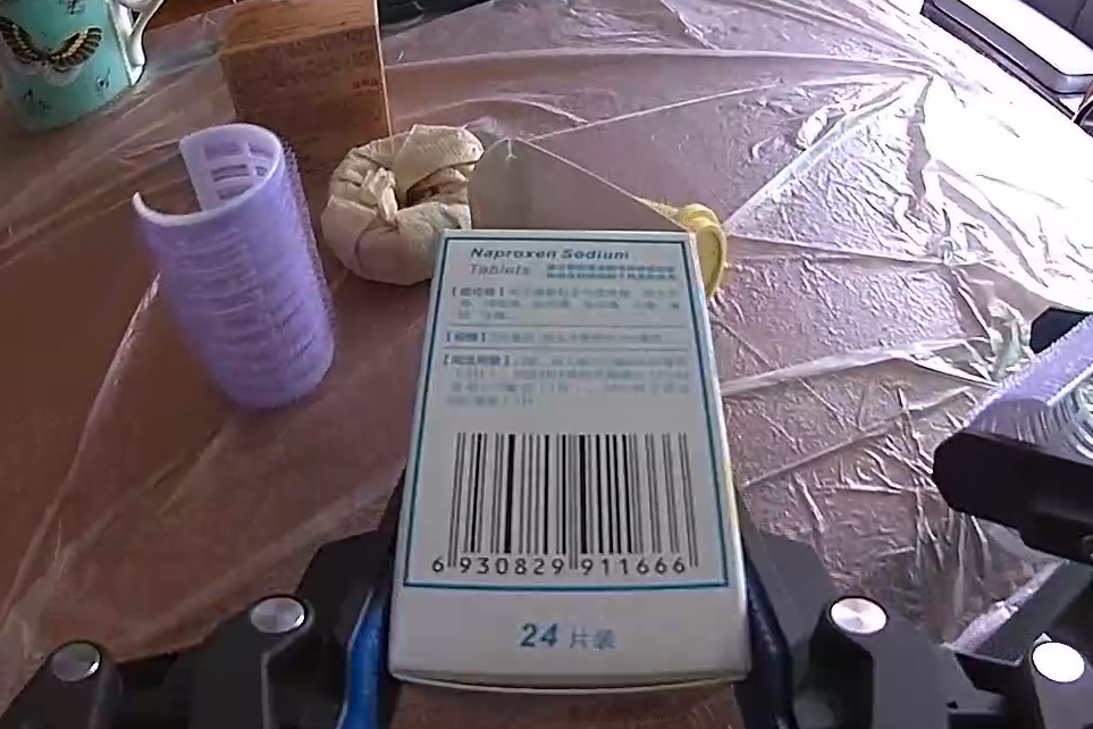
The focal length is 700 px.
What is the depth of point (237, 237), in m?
0.140
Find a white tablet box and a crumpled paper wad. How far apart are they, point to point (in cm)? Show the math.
White tablet box: pixel (565, 466), depth ≈ 9.3 cm
Crumpled paper wad: pixel (401, 199), depth ≈ 21.5 cm
Gap across the image ≈ 7.8 cm
Depth gap = 21.5 - 9.3 = 12.2 cm
Straight-line distance = √(gap across the image² + depth gap²) = √(7.8² + 12.2²) = 14.5 cm
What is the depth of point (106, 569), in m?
0.143
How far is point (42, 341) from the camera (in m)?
0.189
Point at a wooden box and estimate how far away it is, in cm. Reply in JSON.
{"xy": [310, 68], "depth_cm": 22.2}
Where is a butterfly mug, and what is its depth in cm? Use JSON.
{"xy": [60, 34], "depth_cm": 24.6}
